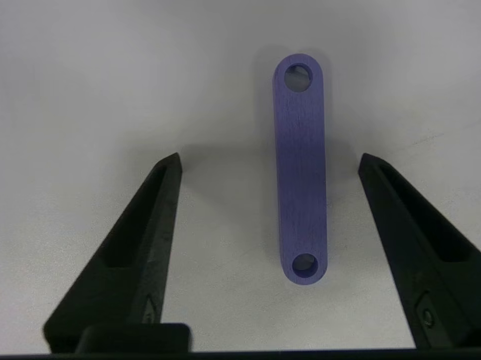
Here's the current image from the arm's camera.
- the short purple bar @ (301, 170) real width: 1.8 centimetres
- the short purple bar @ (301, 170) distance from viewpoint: 11.9 centimetres
